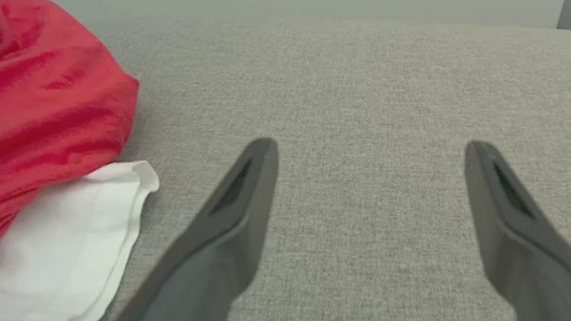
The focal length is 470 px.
i need the depth for point 326,263
=> 8.3 inches.
i need the depth for point 62,199
=> 8.9 inches.
i need the depth for point 70,3
=> 31.5 inches.
